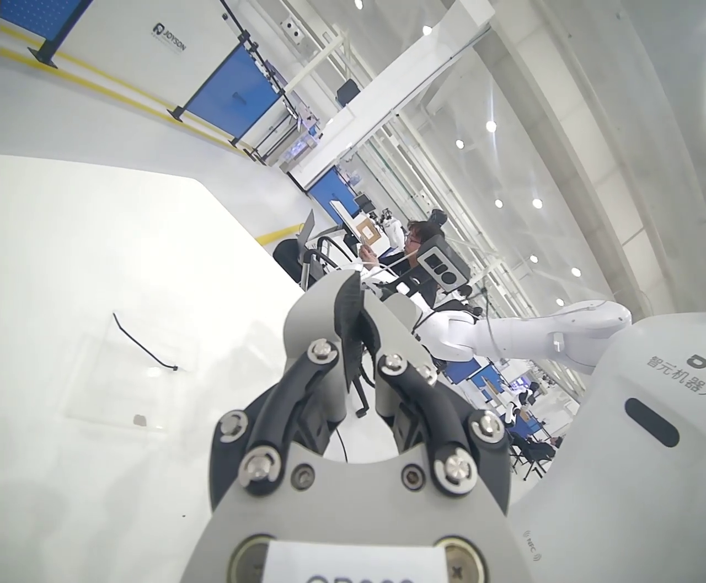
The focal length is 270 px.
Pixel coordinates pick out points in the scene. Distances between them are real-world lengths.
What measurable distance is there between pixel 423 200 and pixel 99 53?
534.0 centimetres

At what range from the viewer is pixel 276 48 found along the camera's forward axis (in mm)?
4173

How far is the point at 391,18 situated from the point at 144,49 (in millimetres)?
3961

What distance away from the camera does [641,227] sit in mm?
3221

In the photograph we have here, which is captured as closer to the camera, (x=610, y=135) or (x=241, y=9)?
(x=610, y=135)

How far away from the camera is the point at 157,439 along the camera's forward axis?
24.3 centimetres

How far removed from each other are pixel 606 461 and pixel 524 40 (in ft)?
13.254

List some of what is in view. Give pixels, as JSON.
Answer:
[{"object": "clear plastic sheet", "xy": [110, 396]}]

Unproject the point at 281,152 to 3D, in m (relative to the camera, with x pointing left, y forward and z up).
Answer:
(1.536, 5.061, 2.721)

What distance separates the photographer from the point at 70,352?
227 mm

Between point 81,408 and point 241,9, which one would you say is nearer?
point 81,408

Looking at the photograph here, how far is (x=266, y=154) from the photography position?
15.652 ft

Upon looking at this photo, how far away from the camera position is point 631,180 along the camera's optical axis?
292.0 cm

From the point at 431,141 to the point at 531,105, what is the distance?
2.126 m

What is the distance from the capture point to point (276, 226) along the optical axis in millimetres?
3153

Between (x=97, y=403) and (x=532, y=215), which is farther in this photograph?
(x=532, y=215)

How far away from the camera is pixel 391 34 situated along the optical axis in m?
4.198

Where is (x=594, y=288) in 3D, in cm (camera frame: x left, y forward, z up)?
(-410.8, 443.7, 5.1)
